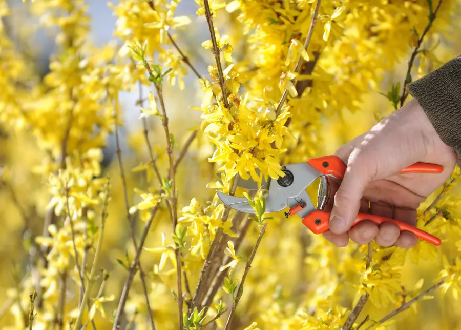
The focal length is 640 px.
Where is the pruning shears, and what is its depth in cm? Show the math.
Location: (303, 201)
Edges: (217, 192), (440, 172)
Size in pixels = sqrt((440 - 217)**2 + (192 - 172)**2) = 224 px
Actual size ~ 20.3 cm
Distance from the camera = focal length * actual size / size in pixels = 640 * 20.3 / 224 = 58.0 cm
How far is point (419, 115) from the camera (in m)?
0.589
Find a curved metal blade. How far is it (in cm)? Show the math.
Location: (246, 205)
Edges: (219, 198), (286, 207)
Size in pixels = sqrt((286 - 219)**2 + (207 - 198)**2) = 68 px
Actual size ~ 5.5 cm
Distance from the camera = focal length * actual size / size in pixels = 640 * 5.5 / 68 = 51.8 cm
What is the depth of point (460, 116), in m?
0.567
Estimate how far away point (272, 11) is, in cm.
57.5
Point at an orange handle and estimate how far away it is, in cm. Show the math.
Location: (324, 219)
Edges: (302, 218), (441, 241)
Size in pixels = sqrt((441 - 302)**2 + (241 - 218)**2) = 141 px
Actual size ~ 12.8 cm
Distance from the camera = focal length * actual size / size in pixels = 640 * 12.8 / 141 = 58.1 cm
